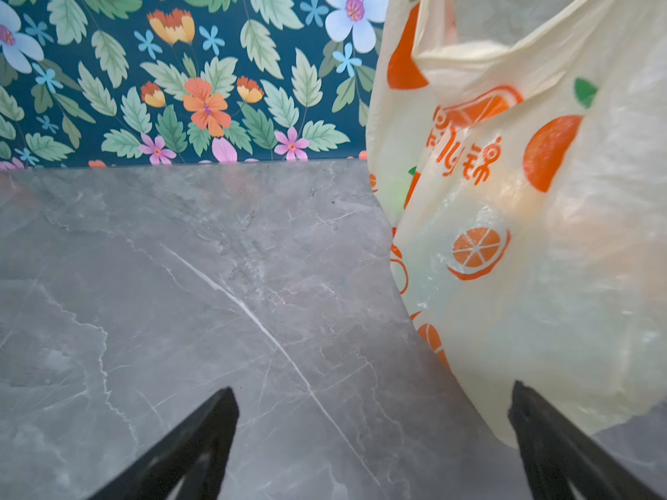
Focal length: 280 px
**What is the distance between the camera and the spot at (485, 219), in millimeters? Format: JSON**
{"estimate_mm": 184}

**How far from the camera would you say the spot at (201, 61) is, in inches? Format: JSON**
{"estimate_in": 16.9}

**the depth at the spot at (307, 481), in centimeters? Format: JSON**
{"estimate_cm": 19.0}

